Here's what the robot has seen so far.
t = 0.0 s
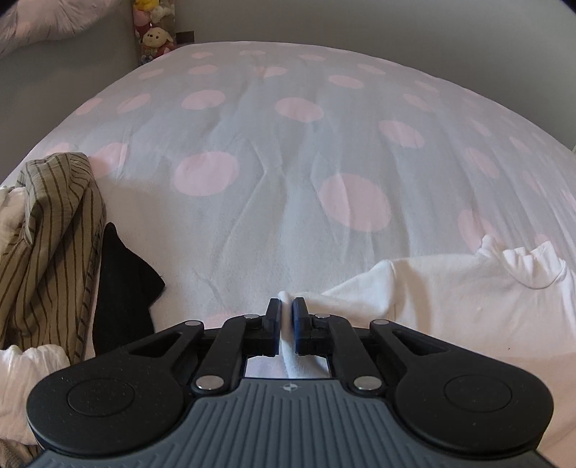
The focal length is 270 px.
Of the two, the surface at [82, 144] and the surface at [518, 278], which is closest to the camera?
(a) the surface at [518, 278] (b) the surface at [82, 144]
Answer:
a
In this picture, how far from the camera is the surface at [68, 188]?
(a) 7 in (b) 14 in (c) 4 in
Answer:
a
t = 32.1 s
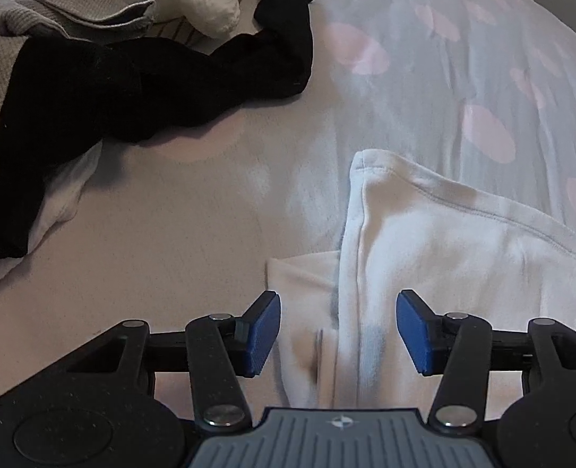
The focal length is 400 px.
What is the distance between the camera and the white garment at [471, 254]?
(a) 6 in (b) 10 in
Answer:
b
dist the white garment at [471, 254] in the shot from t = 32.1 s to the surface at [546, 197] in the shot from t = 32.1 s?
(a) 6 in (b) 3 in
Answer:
a
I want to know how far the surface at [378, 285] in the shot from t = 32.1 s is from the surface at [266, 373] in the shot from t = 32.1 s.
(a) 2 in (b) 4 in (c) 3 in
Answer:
c
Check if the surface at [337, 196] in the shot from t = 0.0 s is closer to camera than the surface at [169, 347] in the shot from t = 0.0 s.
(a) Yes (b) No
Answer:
b
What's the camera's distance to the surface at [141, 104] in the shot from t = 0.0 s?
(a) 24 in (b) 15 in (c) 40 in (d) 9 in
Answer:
b
